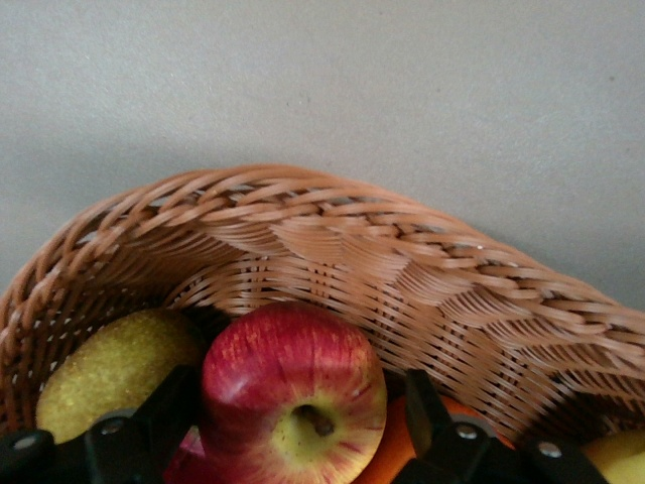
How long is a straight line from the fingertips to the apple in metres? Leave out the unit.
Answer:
0.041
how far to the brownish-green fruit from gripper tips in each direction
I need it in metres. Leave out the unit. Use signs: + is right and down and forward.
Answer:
(-0.066, -0.021, -0.026)
